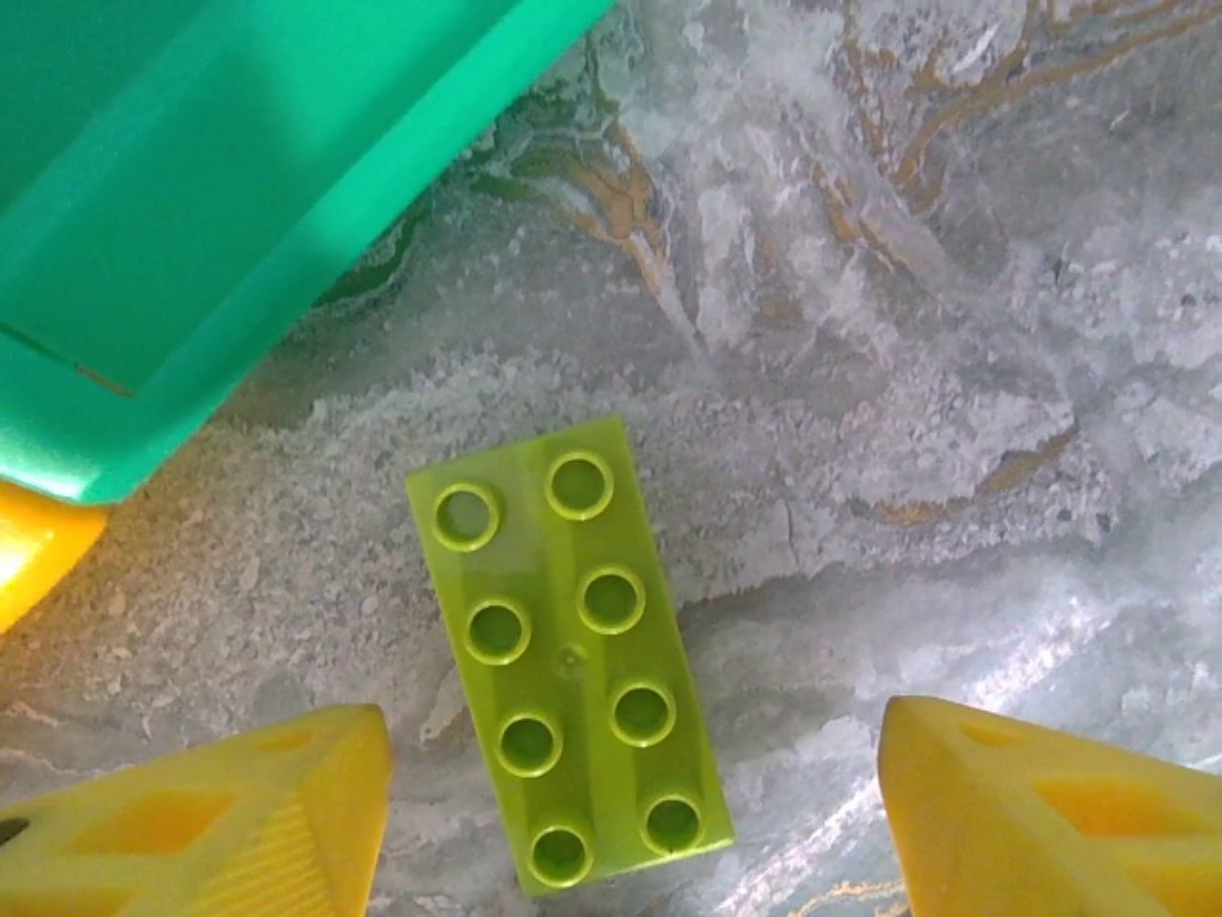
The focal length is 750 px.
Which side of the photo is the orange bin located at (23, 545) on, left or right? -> left
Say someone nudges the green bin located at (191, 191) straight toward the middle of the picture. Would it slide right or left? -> right
